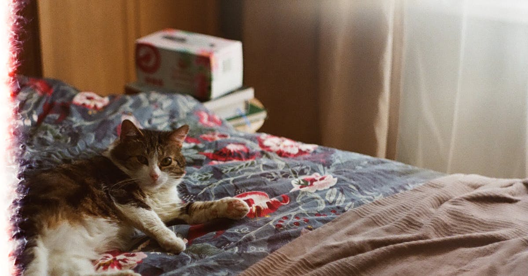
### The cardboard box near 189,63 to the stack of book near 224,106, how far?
About 0.15 m

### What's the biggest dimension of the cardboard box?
About 0.28 m

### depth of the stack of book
About 2.24 m

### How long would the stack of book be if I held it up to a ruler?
About 0.39 m

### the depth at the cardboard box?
About 2.19 m

